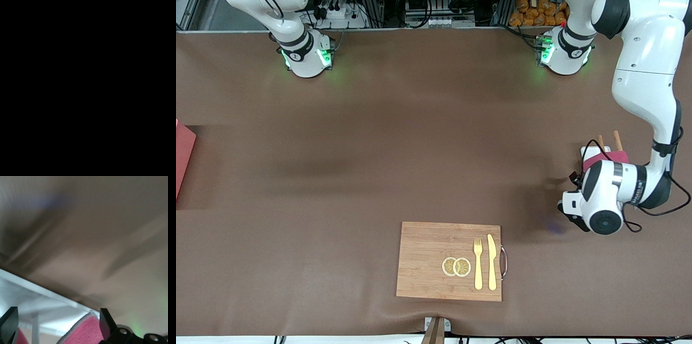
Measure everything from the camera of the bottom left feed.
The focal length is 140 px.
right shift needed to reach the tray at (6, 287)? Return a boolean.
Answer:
false
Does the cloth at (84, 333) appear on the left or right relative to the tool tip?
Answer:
That's right.
